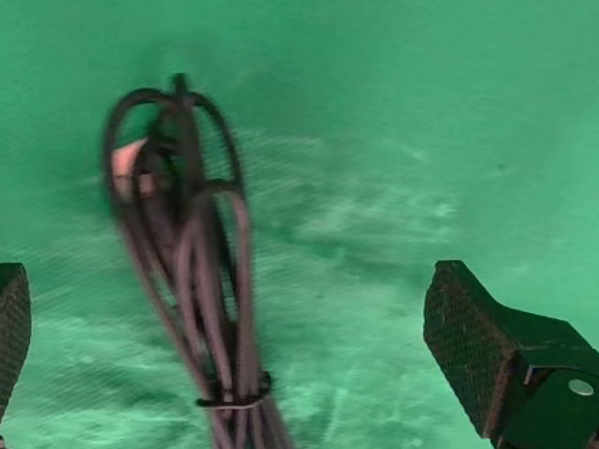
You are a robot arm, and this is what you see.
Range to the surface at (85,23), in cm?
I'd say 12.8 centimetres.
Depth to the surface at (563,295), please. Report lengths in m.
The depth is 0.178 metres.
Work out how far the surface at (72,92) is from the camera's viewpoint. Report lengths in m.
Close to 0.132 metres.
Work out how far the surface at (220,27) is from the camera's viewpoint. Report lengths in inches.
Somewhere near 5.3 inches.
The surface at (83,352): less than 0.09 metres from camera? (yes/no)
No.
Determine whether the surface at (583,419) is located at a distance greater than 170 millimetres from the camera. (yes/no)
No.
